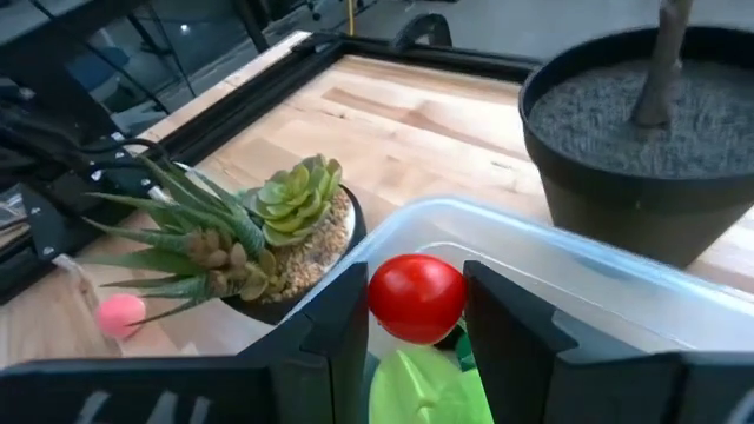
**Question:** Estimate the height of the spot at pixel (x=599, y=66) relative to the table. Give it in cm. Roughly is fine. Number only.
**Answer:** 9

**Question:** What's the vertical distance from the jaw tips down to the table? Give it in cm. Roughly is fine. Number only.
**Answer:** 13

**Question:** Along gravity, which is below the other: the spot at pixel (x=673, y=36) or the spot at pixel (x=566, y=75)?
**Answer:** spot at pixel (x=566, y=75)

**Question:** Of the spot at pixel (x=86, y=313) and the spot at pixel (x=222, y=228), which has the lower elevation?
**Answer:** spot at pixel (x=86, y=313)

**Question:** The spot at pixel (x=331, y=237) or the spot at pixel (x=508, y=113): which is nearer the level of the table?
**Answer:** spot at pixel (x=508, y=113)

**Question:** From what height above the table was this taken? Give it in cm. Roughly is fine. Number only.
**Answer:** 22

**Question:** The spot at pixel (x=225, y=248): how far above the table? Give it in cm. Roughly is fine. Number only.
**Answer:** 9

